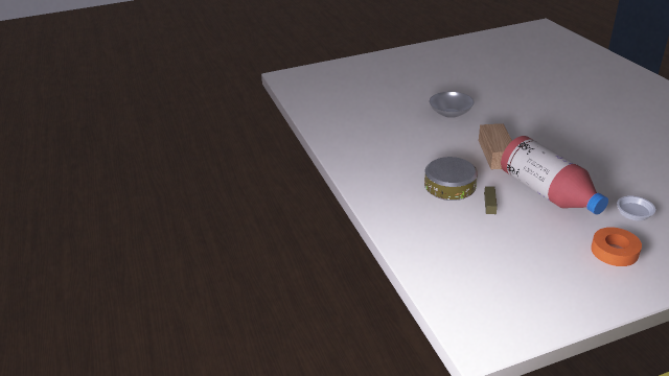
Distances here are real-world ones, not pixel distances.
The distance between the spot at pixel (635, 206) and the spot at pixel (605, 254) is 15.1 centimeters.
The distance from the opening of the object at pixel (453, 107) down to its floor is 2.5 centimeters.
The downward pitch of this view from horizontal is 35°.
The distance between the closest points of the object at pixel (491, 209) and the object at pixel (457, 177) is 1.4 centimeters.
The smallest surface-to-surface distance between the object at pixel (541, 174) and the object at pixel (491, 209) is 4.1 centimeters.
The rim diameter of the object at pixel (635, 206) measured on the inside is 4.8 centimeters.
